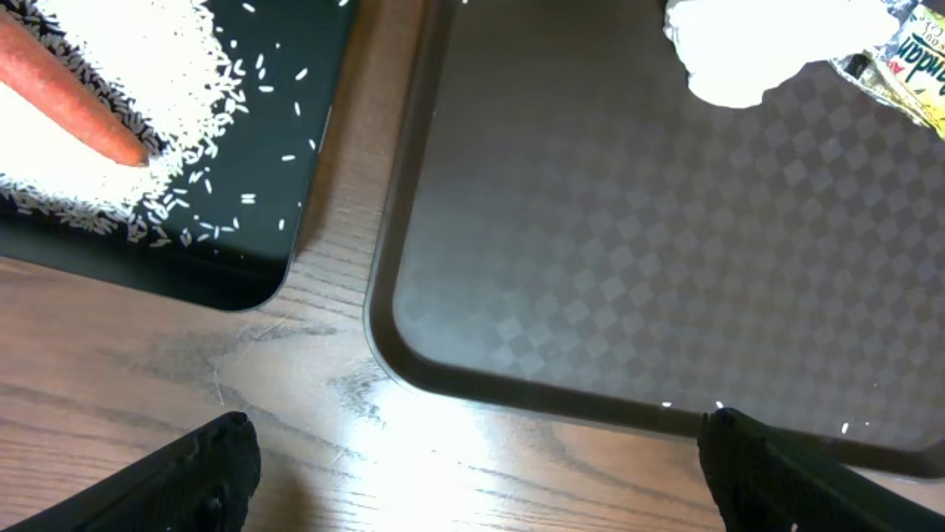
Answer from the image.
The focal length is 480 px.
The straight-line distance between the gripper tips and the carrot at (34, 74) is 0.25 metres.
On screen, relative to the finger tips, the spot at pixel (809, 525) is lower.
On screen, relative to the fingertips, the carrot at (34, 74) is higher.
